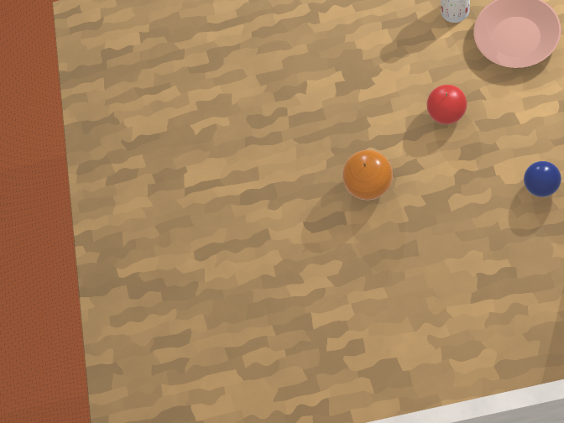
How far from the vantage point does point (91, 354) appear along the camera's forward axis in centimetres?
135.4

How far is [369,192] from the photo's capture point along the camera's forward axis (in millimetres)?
1294

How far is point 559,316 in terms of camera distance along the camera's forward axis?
48.08 inches

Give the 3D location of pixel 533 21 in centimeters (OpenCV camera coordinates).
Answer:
(43.2, -32.7, 139.3)

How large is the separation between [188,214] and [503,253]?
52.9 centimetres

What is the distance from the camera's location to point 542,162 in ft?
4.13

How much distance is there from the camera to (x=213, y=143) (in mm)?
1443

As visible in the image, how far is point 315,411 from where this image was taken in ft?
4.09

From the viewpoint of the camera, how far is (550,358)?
1.20 m

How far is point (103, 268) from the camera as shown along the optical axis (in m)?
1.40

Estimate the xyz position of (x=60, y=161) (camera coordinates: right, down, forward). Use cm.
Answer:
(-63.7, -14.4, 237.0)

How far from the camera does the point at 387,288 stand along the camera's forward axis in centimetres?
129.0

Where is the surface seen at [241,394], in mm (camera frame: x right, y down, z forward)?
(-64, 286, 1281)

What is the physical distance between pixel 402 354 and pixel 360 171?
11.50 inches
